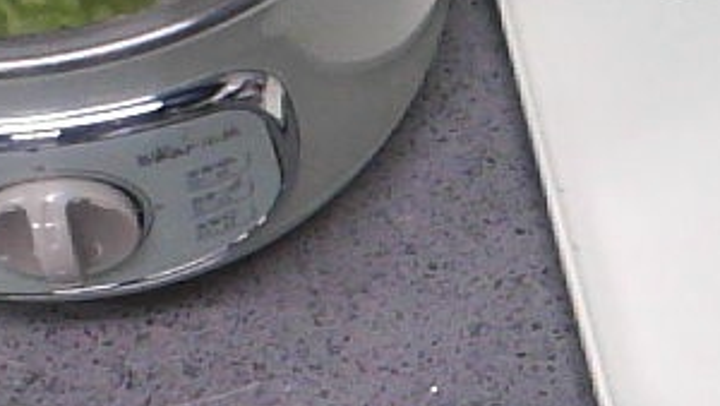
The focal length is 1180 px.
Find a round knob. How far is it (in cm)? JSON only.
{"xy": [61, 231], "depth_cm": 27.9}
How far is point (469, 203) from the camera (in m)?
0.391
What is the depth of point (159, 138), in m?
0.274
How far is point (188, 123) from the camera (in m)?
0.274
